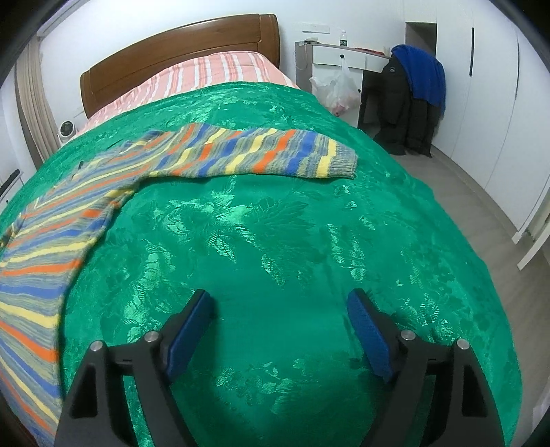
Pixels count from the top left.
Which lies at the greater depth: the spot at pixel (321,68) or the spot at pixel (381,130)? The spot at pixel (381,130)
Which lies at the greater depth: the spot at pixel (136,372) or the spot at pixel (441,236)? The spot at pixel (441,236)
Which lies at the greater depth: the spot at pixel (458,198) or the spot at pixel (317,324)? The spot at pixel (458,198)
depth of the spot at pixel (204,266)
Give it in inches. Approximately 5.0 inches
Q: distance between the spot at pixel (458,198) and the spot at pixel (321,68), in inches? Approximately 50.0 inches
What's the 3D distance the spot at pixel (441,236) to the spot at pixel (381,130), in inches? Approximately 64.1 inches
